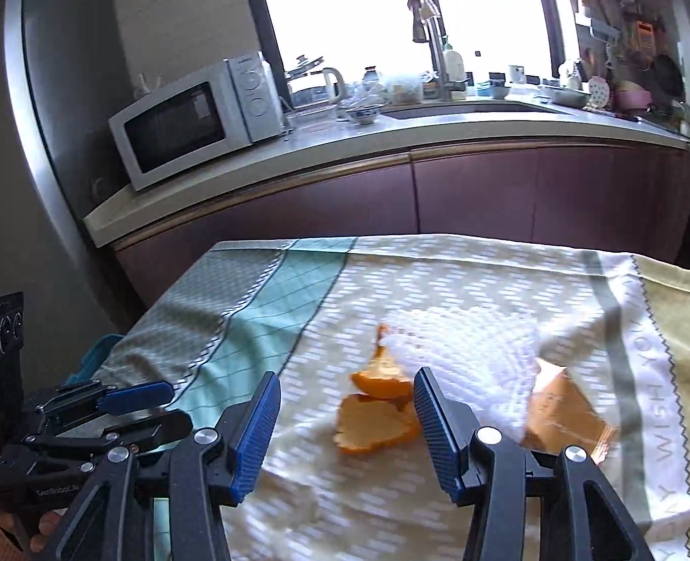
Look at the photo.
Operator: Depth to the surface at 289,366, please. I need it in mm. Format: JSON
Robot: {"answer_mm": 251}
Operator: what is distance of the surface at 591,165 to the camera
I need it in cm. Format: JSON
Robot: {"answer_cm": 63.5}
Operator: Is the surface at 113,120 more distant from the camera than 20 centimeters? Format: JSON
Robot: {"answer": true}
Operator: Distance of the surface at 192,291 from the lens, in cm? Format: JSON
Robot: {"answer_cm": 37.6}
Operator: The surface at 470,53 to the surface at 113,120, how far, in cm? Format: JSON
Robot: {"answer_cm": 122.8}
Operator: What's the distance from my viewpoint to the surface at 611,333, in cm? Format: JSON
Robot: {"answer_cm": 19.2}
